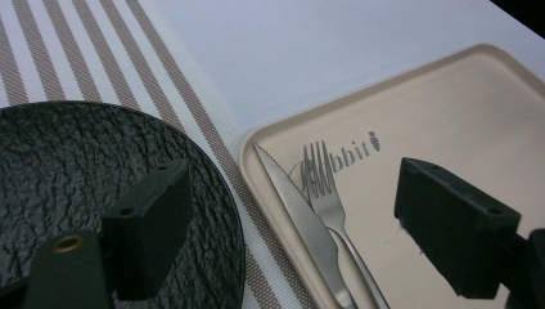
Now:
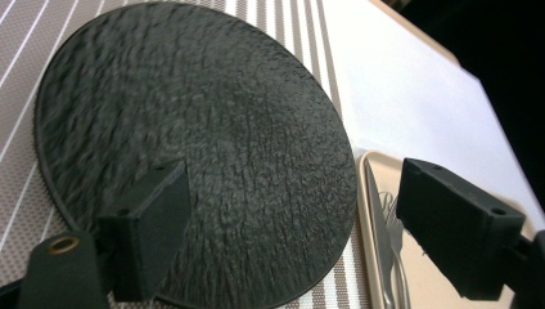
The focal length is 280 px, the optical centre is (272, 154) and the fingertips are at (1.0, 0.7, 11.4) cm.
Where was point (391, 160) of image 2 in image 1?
[289, 120]
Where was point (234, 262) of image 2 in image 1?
out of view
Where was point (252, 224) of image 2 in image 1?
out of view
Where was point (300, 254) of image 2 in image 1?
out of view
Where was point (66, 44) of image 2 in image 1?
out of view
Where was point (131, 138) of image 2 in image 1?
out of view
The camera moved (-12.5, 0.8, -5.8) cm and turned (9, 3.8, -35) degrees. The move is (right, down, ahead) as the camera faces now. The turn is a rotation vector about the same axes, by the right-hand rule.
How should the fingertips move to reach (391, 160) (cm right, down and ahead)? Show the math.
In image 1: (289, 120)
Lens distortion: small
With the camera's turn undone = (289, 120) rotated by (-9, -3.8, 35) degrees = (275, 172)
Disparity in x = 275 - 391 = -116 px
Pixels from centre = 275 - 272 = 3 px
Depth = (focal length * move right - pixels from centre * move ahead) / disparity = (280 * (-12.5) - 3 * (-5.8)) / (-116) = (-3500 - (-17.4)) / (-116) = -3482.6 / (-116) = 30.0 cm
Right of the camera = (x - centre x) * depth / focal length = (391 - 272) * 30.0 / 280 = 12.8 cm
Down from the camera = (y - centre y) * depth / focal length = (160 - 154) * 30.0 / 280 = 0.6 cm
From the fingertips = (right, down, depth) - fingertips = (12.8, 0.6, 30.0) - (1.0, 0.7, 11.4) = (11.8, -0.1, 18.6) cm
Would the fingertips close on that exact spot? no
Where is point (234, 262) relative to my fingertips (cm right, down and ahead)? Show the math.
In image 1: out of view, so can't triangulate
Depth ≈ 15.5 cm
Right of the camera = (x - centre x) * depth / focal length = (234 - 272) * 15.5 / 280 = -2.1 cm
Down from the camera = (y - centre y) * depth / focal length = (262 - 154) * 15.5 / 280 = 6.0 cm
From the fingertips = (right, down, depth) - fingertips = (-2.1, 6.0, 15.5) - (1.0, 0.7, 11.4) = (-3.1, 5.3, 4.1) cm
Would the fingertips close on that exact spot? no
